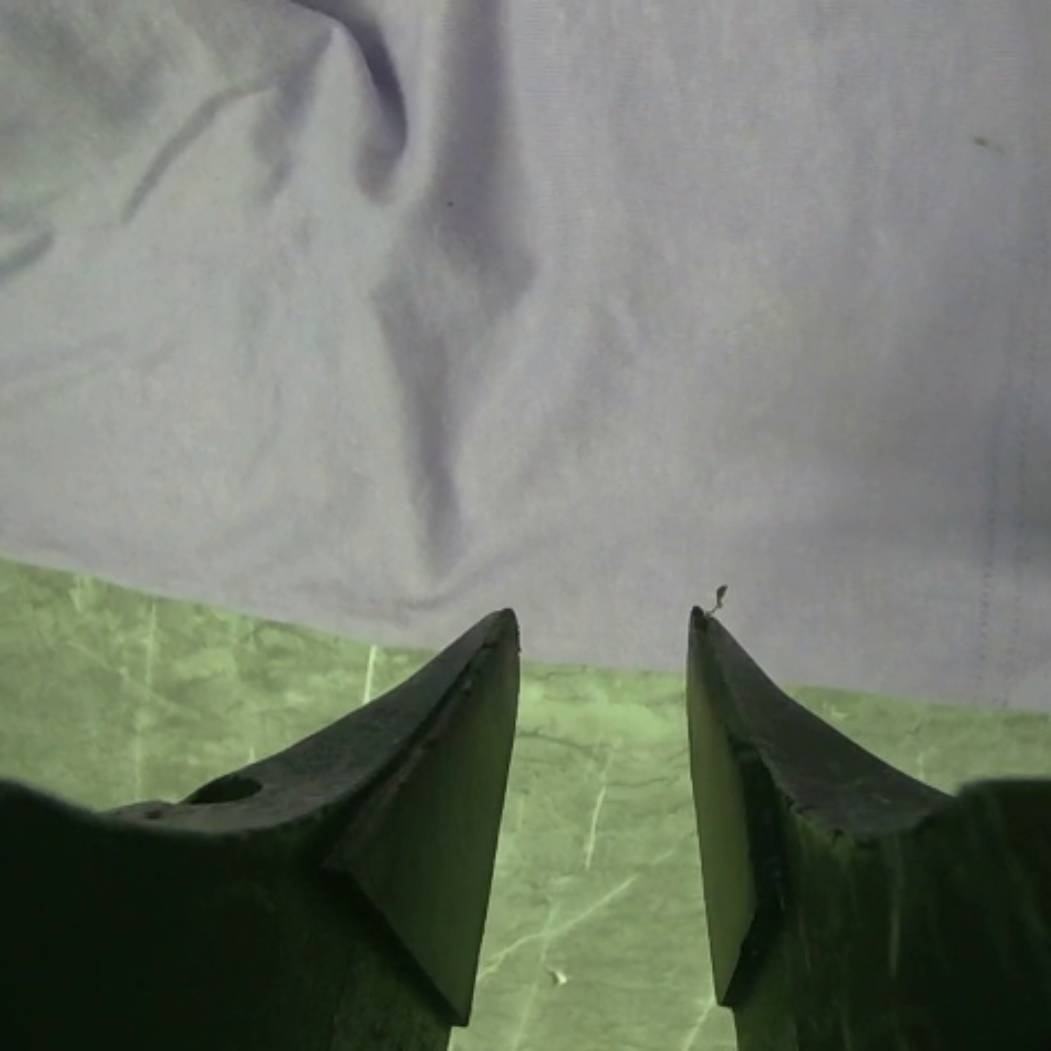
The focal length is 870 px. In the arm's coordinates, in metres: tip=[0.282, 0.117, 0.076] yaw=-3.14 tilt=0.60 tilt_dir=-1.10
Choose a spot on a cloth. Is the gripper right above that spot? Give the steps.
Cloth: at (383, 321)
Spot straight below the gripper: (694, 515)
Error right in the picture ≈ -0.072 m
Error up in the picture ≈ 0.044 m
Picture right, in the arm's axes = (cos(yaw), sin(yaw)) = (cos(-3.14), sin(-3.14)) = (-1.000, -0.002)
Picture up, in the arm's axes = (-sin(yaw), cos(yaw)) = (0.002, -1.000)
Move = error right × picture right + error up × picture up = -0.072 × (-1.000, -0.002) + 0.044 × (0.002, -1.000) = (0.072, -0.044) m
Target = tip + move = (0.282, 0.117) + (0.072, -0.044) = (0.354, 0.073) m
Distance to move = √(0.072² + (-0.044)²) = 0.084 m
Lined up (within 0.02 m)? 0.084 ≥ 0.02, so no
